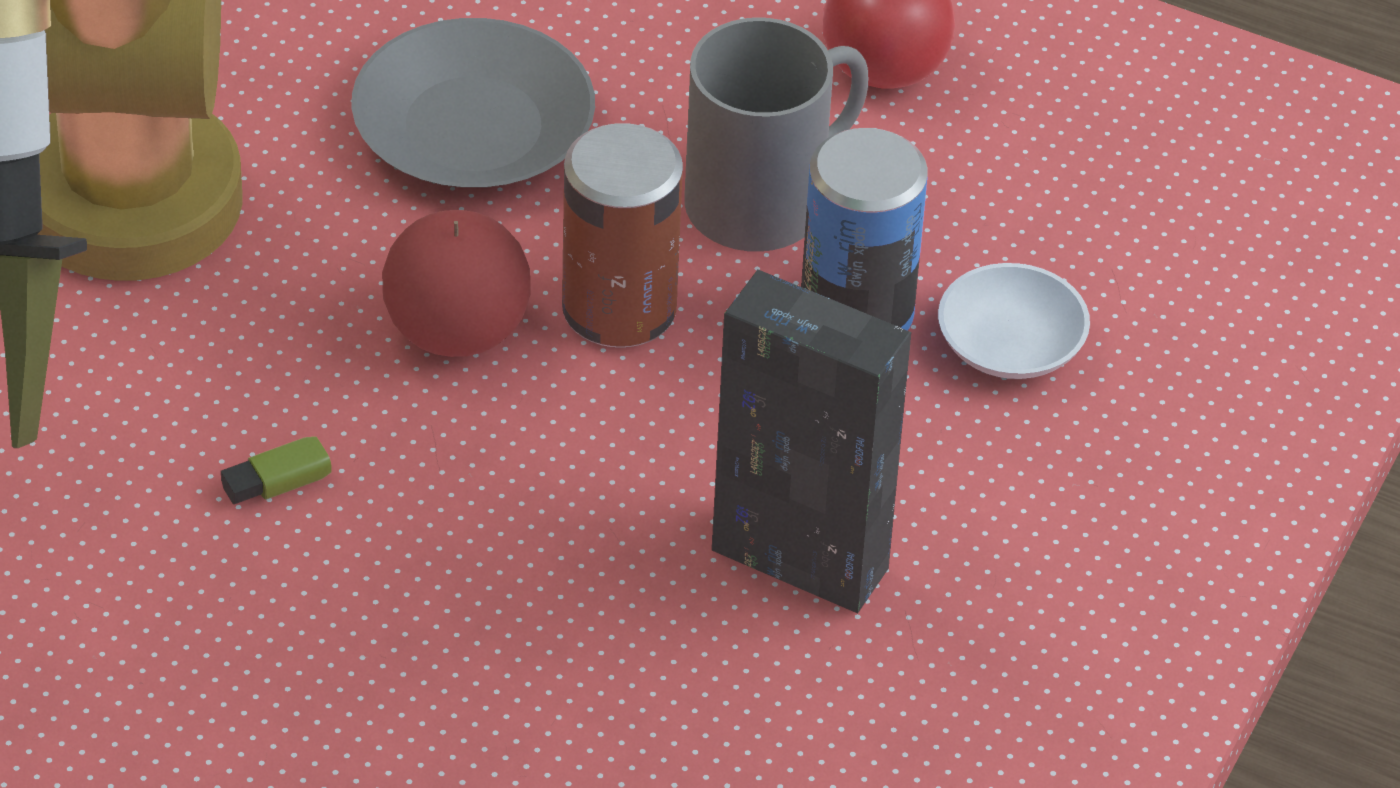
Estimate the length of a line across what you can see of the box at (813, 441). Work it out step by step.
True size ≈ 9.8 cm
Edge pixels: (718, 432), (899, 450)
Size in the image = sqrt((899 - 718)^2 + (450 - 432)^2) = 182 px
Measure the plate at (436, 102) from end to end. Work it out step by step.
True size ≈ 14.3 cm
Edge pixels: (352, 102), (594, 102)
Size in the image = 594 - 352 = 242 px
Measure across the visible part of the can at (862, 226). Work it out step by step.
True size ≈ 6.5 cm
Edge pixels: (806, 221), (921, 232)
Size in the image = sqrt((921 - 806)^2 + (232 - 221)^2) = 116 px
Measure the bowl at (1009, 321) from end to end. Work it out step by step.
True size ≈ 8.6 cm
Edge pixels: (939, 321), (1089, 321)
Size in the image = 1089 - 939 = 150 px
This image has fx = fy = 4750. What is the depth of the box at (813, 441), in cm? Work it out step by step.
Depth = focal length * true size / size in the image = 4750 * 9.8 / 182 = 255.8 cm
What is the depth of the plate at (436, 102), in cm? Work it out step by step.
Depth = focal length * true size / size in the image = 4750 * 14.3 / 242 = 280.7 cm
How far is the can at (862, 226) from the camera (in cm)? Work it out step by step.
Depth = focal length * true size / size in the image = 4750 * 6.5 / 116 = 266.2 cm
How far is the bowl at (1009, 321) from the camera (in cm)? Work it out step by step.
Depth = focal length * true size / size in the image = 4750 * 8.6 / 150 = 272.3 cm
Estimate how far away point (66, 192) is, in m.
2.732
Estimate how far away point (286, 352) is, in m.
2.701
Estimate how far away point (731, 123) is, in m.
2.696
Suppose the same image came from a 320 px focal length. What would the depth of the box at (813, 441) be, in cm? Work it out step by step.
Depth = focal length * true size / size in the image = 320 * 9.8 / 182 = 17.2 cm
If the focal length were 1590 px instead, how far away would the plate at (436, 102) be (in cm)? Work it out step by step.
Depth = focal length * true size / size in the image = 1590 * 14.3 / 242 = 94.0 cm
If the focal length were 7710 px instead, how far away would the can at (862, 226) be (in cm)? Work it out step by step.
Depth = focal length * true size / size in the image = 7710 * 6.5 / 116 = 432.0 cm
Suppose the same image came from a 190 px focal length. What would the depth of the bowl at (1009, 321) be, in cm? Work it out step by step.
Depth = focal length * true size / size in the image = 190 * 8.6 / 150 = 10.9 cm
